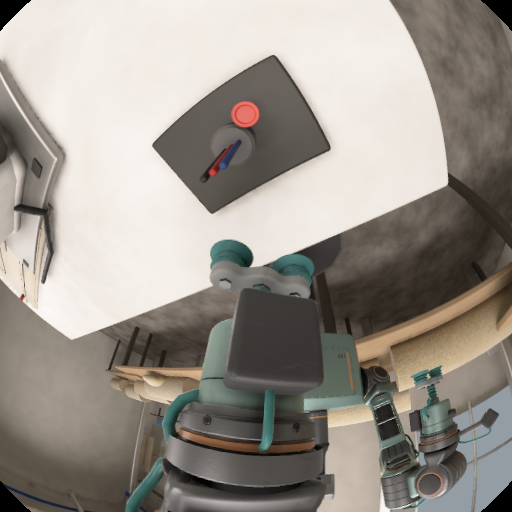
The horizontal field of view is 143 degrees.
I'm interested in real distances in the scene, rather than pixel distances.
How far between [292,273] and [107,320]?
4.090 ft

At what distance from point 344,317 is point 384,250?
1.05m

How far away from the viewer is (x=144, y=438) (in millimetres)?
2646

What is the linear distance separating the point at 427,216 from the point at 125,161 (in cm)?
184.3

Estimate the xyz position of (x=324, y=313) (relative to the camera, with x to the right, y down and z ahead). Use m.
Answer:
(0.456, 0.383, 1.280)

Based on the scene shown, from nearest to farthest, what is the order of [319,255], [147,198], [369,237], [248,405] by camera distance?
[248,405]
[147,198]
[319,255]
[369,237]

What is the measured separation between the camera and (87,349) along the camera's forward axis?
9.588 ft

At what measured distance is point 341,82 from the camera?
0.783 feet

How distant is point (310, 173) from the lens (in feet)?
1.20

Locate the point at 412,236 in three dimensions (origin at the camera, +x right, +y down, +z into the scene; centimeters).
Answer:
(128.7, -16.0, 134.3)

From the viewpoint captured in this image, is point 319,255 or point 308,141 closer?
point 308,141

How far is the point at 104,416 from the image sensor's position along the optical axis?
245.5 centimetres

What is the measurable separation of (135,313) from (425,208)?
6.486 ft

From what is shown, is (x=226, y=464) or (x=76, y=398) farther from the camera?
(x=76, y=398)

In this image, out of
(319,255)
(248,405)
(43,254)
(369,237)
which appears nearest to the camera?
(248,405)

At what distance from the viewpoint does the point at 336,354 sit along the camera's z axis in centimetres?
60.5

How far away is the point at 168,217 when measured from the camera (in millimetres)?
453

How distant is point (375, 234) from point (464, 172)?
95.9 centimetres

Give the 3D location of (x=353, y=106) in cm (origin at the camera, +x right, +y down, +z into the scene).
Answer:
(17.2, -26.3, 26.5)

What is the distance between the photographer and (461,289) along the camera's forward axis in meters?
1.81

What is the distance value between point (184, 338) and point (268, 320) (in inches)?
127.33

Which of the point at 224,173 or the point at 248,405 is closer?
the point at 248,405

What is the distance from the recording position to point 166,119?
299mm
